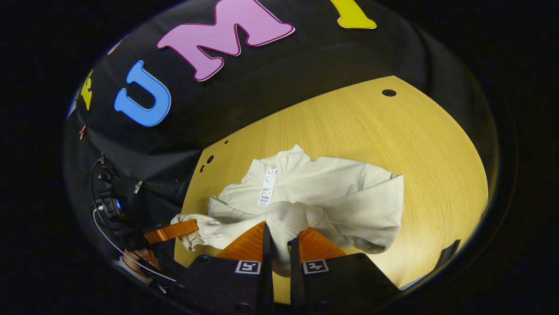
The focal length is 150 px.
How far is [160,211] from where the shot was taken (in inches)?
25.71

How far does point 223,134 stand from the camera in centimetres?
67.9

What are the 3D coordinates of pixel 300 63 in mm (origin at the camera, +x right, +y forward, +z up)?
(69, 387, 354)

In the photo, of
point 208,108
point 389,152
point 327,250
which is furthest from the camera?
point 208,108

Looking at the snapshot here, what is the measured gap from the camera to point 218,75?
37.3cm

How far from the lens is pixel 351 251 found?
18.8 centimetres

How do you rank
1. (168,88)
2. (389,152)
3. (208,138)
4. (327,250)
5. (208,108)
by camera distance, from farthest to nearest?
(208,138) → (208,108) → (168,88) → (389,152) → (327,250)

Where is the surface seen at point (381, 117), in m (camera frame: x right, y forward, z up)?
(0.297, 0.336, 0.132)

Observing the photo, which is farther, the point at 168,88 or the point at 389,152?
the point at 168,88

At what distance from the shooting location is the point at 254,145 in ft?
1.81

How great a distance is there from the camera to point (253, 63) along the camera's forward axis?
0.37 metres

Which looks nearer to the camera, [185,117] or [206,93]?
[206,93]

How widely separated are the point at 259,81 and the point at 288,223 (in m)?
0.49

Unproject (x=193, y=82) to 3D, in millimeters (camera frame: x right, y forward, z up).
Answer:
(-285, 361, 283)

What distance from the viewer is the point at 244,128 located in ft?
2.24

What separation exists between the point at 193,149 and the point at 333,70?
2.702 ft

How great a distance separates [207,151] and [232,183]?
397 millimetres

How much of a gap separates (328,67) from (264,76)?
23.3 centimetres

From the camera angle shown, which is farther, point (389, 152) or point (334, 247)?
point (389, 152)

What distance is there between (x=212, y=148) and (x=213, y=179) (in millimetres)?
262

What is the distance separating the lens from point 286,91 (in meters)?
0.51

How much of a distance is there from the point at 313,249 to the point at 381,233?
168 mm

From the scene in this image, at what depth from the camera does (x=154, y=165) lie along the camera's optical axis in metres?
0.63
